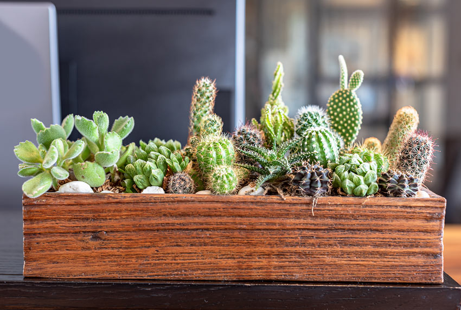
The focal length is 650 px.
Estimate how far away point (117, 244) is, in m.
0.612
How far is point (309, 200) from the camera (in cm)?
60.1
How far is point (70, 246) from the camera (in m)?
0.614
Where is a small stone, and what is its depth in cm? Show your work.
Pixel: (75, 187)
Opposite edges: (59, 187), (90, 187)
Size in the image = 90 − 59 = 31 px
Real size ≈ 3.0 cm
Depth = focal length × real size ÷ size in the image = 650 × 3.0 ÷ 31 = 62.9 cm
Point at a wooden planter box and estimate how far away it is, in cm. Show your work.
Pixel: (234, 238)
Opposite edges: (26, 235), (439, 241)
Size in the image = √((439 − 26)² + (241 − 235)²) = 413 px
Real size ≈ 38.6 cm
Depth = focal length × real size ÷ size in the image = 650 × 38.6 ÷ 413 = 60.8 cm
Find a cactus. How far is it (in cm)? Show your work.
Pixel: (346, 105)
Opposite edges: (343, 57), (346, 144)
Size in the image = √((346 − 343)² + (144 − 57)²) = 87 px
Real size ≈ 9.9 cm
Depth = focal length × real size ÷ size in the image = 650 × 9.9 ÷ 87 = 74.0 cm
